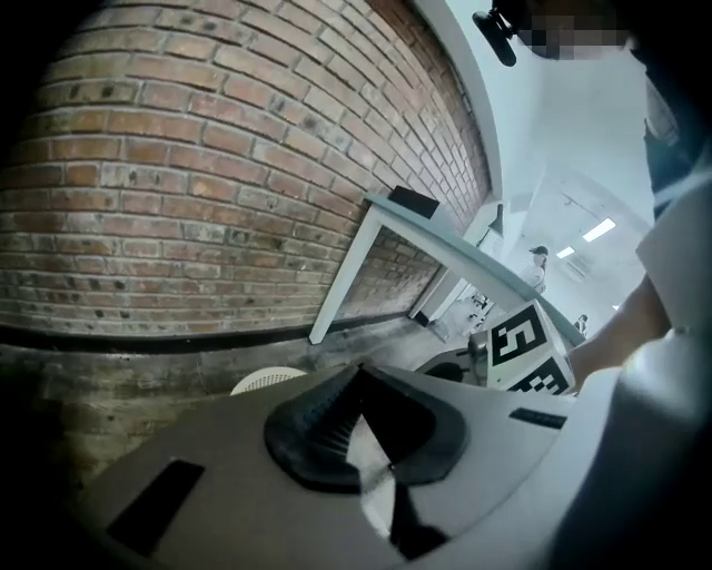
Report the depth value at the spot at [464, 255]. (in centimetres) about 35.1 centimetres
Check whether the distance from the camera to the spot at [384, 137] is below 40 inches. yes
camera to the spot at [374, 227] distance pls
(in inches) about 23.3 inches
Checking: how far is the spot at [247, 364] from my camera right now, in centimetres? about 58.3 centimetres
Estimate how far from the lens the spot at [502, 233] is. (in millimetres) about 923 millimetres
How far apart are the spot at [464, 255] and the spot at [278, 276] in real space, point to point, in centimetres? about 57.3 centimetres
